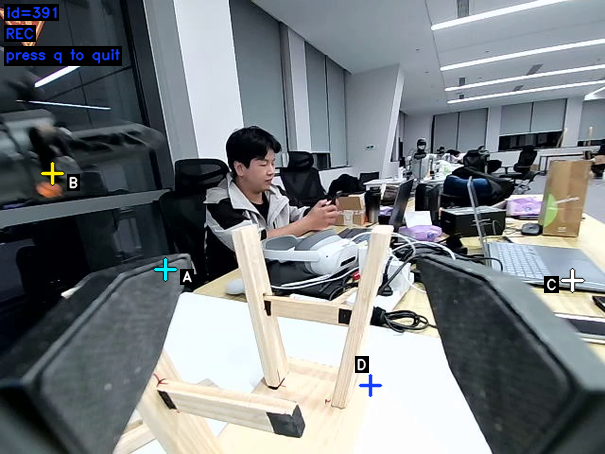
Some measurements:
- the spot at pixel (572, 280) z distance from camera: 66.0 cm
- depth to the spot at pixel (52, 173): 21.7 cm
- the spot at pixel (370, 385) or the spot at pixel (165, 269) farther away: The spot at pixel (370, 385)
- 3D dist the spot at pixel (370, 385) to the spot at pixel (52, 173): 42.2 cm
